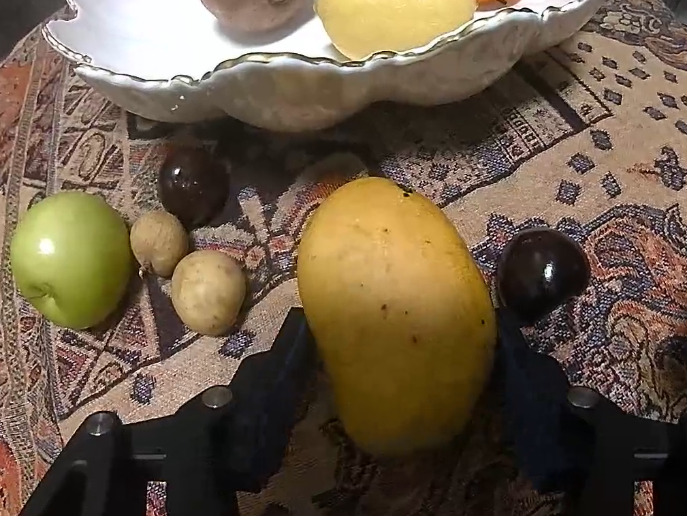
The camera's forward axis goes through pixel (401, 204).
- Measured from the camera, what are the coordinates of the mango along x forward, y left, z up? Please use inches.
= (3.7, 0.0, -0.9)
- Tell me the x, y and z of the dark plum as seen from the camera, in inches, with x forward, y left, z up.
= (5.4, 2.9, 0.4)
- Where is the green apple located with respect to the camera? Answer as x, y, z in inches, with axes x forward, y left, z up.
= (4.0, 4.0, -0.6)
